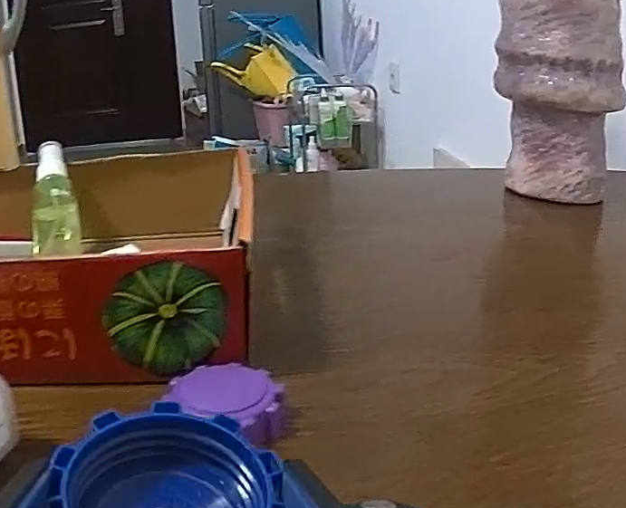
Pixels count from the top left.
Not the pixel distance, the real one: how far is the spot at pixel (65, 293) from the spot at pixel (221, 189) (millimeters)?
approx 235 mm
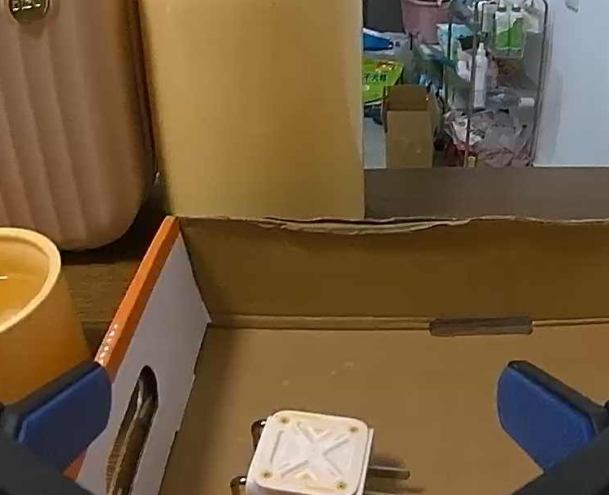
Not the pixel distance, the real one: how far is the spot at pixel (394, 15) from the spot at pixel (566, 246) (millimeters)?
approx 2666 mm
